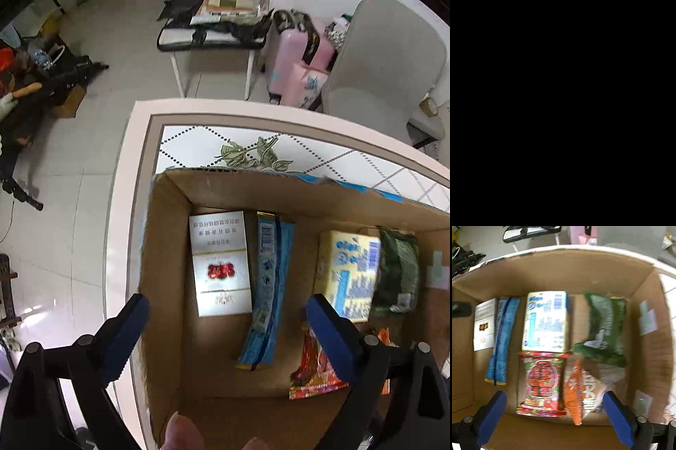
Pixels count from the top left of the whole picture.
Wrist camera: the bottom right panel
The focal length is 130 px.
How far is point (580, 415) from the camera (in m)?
0.149
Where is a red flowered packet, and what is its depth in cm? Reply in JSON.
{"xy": [543, 384], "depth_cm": 20.8}
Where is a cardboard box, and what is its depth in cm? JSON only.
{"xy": [456, 373], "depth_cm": 21.3}
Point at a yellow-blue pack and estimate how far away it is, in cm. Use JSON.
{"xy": [546, 321], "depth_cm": 18.8}
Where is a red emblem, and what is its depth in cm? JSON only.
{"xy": [484, 325], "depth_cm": 24.2}
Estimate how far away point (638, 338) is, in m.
0.185
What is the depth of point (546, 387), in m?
0.207
